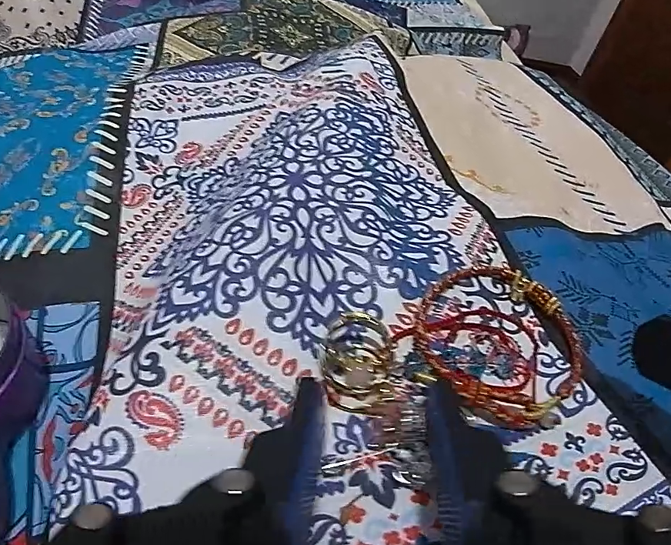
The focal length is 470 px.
**I'd like the distance from the camera to the patchwork bed at pixel (300, 194).**
Around 6.8 inches

**What's the distance from my viewpoint to the point at (225, 226)?**
Around 6.4 inches

**how far the point at (5, 436) from the point at (32, 520)**
Around 1.2 inches

